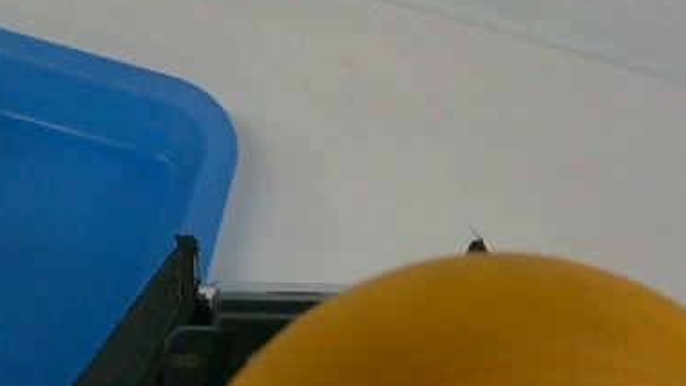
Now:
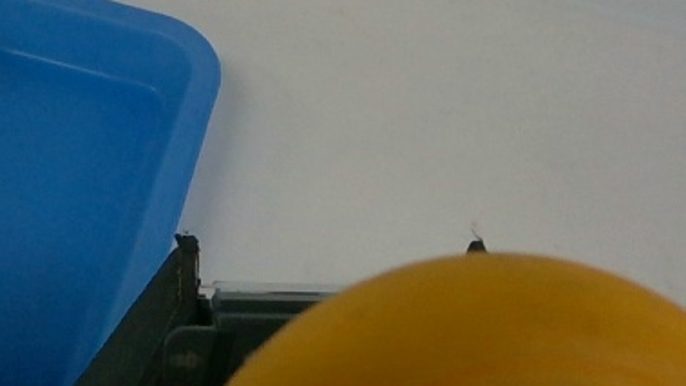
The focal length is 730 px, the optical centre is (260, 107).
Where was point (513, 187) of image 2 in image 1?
hidden
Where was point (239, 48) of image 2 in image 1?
[253, 101]
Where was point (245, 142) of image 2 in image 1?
[261, 214]
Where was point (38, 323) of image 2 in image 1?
out of view
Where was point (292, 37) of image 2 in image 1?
[309, 87]
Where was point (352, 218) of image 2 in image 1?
hidden
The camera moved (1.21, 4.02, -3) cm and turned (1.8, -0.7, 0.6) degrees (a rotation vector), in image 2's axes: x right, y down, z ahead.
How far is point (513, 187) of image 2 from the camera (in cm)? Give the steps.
In image 1: hidden, so can't triangulate
Estimated depth ≈ 36.1 cm
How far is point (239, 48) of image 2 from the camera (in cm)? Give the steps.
In image 1: (253, 101)
Lens distortion: small
With the camera's turn undone = (253, 101) rotated by (-1.8, 0.7, -0.6) degrees = (262, 124)
Disparity in y = 124 − 48 = 76 px
Pixels from centre = 124 − 107 = 17 px
Depth = (focal length × move down − pixels from centre × move ahead) ÷ disparity = (730 × 4.02 − 17 × (-3)) ÷ 76 = (2934.6 − (-51)) ÷ 76 = 2985.6 ÷ 76 = 39.3 cm
